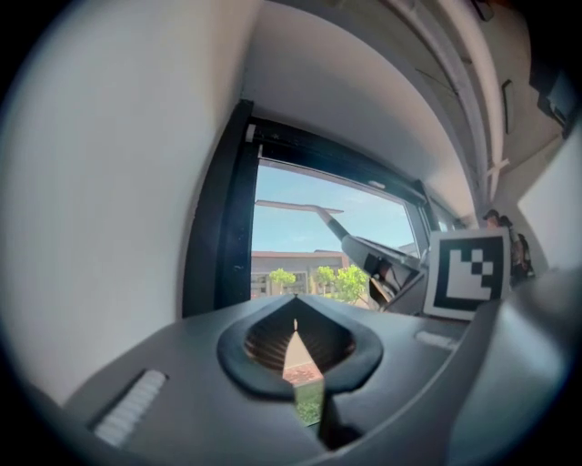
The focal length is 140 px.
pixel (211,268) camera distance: 140 mm
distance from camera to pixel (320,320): 75 mm
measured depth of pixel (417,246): 522 mm
